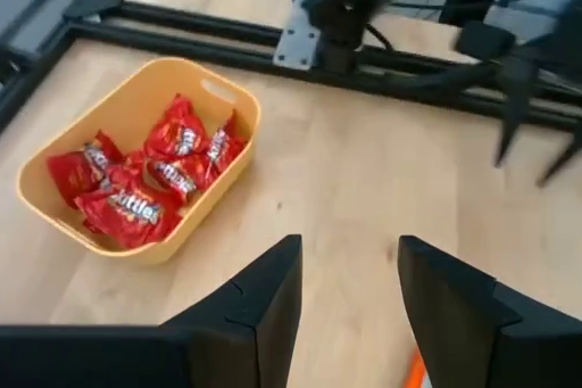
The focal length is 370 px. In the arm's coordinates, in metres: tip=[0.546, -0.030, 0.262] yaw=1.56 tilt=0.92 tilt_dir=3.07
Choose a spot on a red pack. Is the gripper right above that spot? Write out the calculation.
Red pack: pixel (76, 167)
Spot straight below the gripper: (310, 363)
Error right in the picture ≈ -0.225 m
Error up in the picture ≈ 0.153 m
Picture right, in the arm's axes = (cos(yaw), sin(yaw)) = (cos(1.56), sin(1.56)) = (0.011, 1.000)
Picture up, in the arm's axes = (-sin(yaw), cos(yaw)) = (-1.000, 0.011)
Move = error right · picture right + error up · picture up = -0.225 · (0.011, 1.000) + 0.153 · (-1.000, 0.011) = (-0.155, -0.223) m
Goal = tip + move = (0.546, -0.030) + (-0.155, -0.223) = (0.391, -0.253) m
Distance to move = √((-0.155)² + (-0.223)²) = 0.272 m
Lined up (within 0.02 m)? 0.272 ≥ 0.02, so no
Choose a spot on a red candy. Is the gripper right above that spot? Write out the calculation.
Red candy: pixel (177, 135)
Spot straight below the gripper: (310, 363)
Error right in the picture ≈ -0.149 m
Error up in the picture ≈ 0.211 m
Picture right, in the arm's axes = (cos(yaw), sin(yaw)) = (cos(1.56), sin(1.56)) = (0.011, 1.000)
Picture up, in the arm's axes = (-sin(yaw), cos(yaw)) = (-1.000, 0.011)
Move = error right · picture right + error up · picture up = -0.149 · (0.011, 1.000) + 0.211 · (-1.000, 0.011) = (-0.213, -0.147) m
Goal = tip + move = (0.546, -0.030) + (-0.213, -0.147) = (0.333, -0.177) m
Distance to move = √((-0.213)² + (-0.147)²) = 0.259 m
Lined up (within 0.02 m)? 0.259 ≥ 0.02, so no
